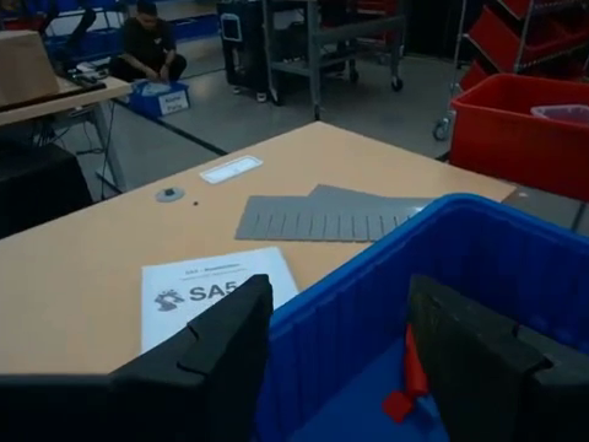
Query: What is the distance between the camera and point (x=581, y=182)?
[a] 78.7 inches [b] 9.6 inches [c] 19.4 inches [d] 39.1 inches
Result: d
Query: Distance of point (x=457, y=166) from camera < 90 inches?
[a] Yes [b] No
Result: a
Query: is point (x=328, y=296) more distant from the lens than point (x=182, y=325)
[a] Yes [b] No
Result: b
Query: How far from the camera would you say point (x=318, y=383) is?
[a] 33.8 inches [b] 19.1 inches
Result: b
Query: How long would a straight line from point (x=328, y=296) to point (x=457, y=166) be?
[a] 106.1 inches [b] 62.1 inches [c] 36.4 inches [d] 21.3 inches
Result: c
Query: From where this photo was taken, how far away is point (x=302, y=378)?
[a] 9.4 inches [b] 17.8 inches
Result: b
